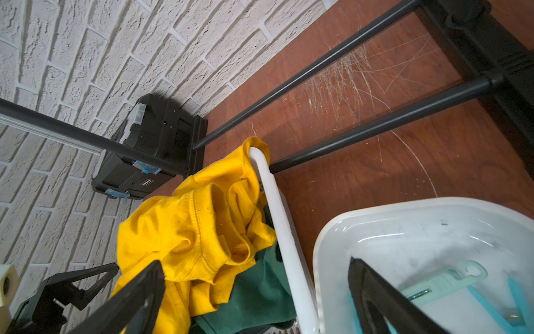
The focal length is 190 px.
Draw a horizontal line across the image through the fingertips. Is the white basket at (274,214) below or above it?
above
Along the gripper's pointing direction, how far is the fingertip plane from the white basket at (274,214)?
about 9.5 centimetres
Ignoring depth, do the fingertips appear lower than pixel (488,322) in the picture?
no
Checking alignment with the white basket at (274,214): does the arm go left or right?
right
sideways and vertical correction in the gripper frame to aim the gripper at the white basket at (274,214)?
right 1.7 centimetres, down 4.6 centimetres
